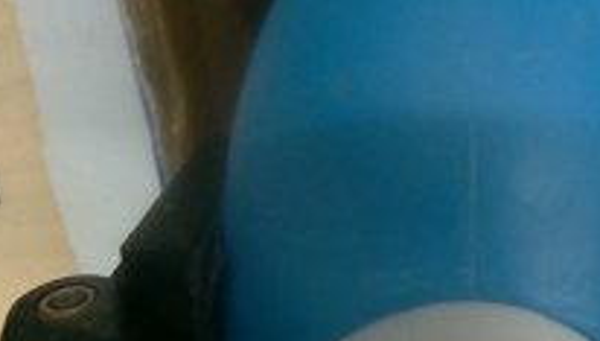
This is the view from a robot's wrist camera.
- distance camera the blue bottle near (461,167)
Answer in a sentence.
- The blue bottle near (461,167) is at a depth of 68 millimetres.
- distance camera the spot at (4,284)
Answer in a sentence.
- The spot at (4,284) is at a depth of 369 millimetres.
- distance camera the spot at (109,150)
Answer in a sentence.
- The spot at (109,150) is at a depth of 311 millimetres.
- distance camera the spot at (132,135)
Answer in a sentence.
- The spot at (132,135) is at a depth of 306 millimetres.
- distance camera the spot at (450,266)
Answer in a sentence.
- The spot at (450,266) is at a depth of 67 millimetres.
